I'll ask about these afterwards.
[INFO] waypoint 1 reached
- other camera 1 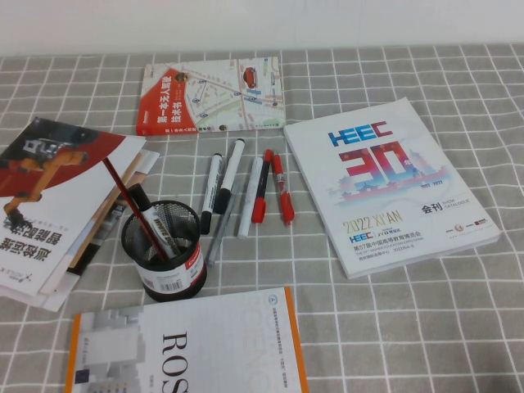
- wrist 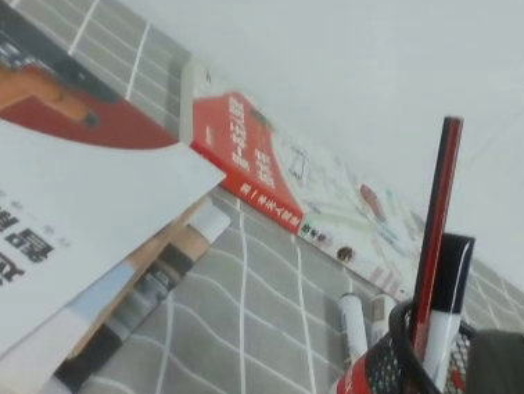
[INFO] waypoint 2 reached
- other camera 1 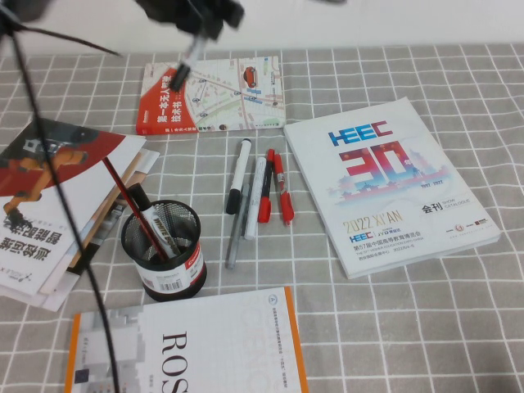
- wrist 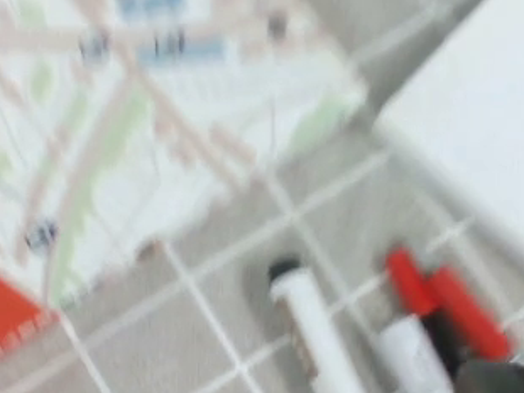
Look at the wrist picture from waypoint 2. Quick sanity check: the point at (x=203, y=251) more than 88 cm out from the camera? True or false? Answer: False.
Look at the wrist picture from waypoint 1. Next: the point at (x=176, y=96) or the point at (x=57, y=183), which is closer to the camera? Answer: The point at (x=57, y=183) is nearer.
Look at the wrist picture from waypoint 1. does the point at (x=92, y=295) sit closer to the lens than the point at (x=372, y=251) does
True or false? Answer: True.
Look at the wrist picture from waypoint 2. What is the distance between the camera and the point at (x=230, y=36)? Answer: Maybe 39.9 cm.
